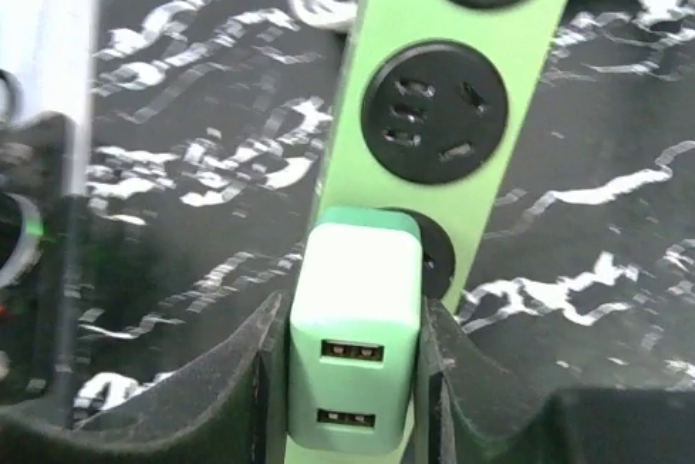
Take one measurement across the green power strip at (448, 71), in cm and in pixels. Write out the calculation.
True size ≈ 4.3 cm
Edges: (350, 38), (529, 99)
Size in pixels = √((529 − 350)² + (99 − 38)²) = 189 px
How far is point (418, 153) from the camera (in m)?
0.147
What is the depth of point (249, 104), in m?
0.371
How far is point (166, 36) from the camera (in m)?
0.423
